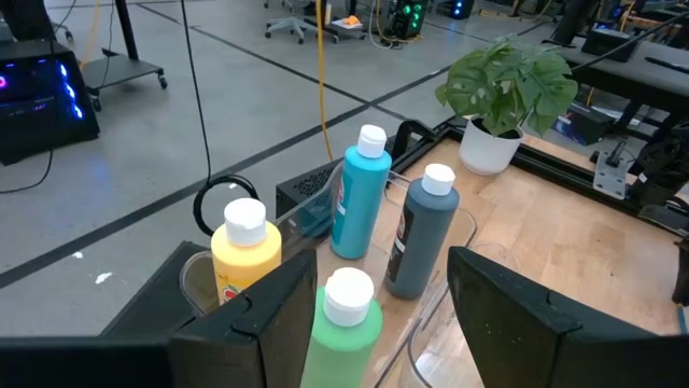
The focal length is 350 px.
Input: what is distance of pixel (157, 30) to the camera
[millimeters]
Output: 3594
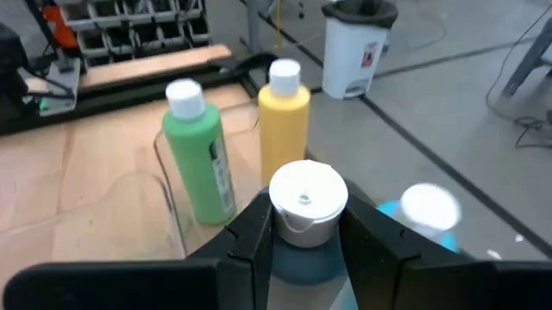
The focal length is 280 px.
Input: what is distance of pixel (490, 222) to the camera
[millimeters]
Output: 1315
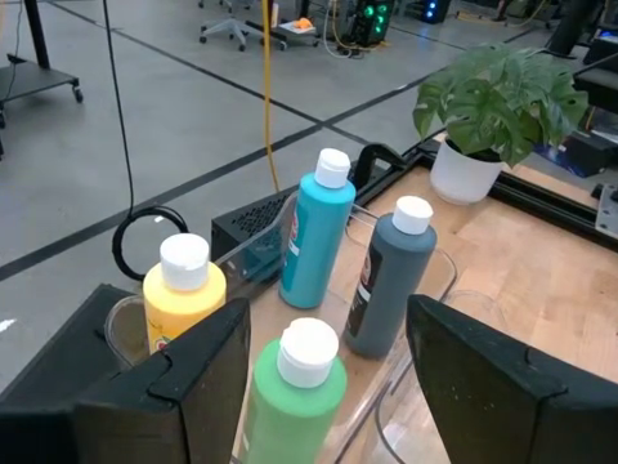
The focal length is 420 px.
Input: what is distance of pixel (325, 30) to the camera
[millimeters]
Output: 4745
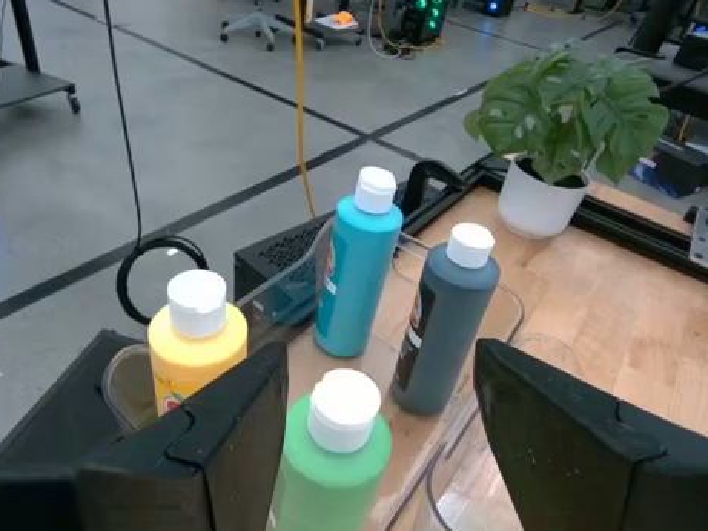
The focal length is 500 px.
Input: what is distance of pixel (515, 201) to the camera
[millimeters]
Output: 623
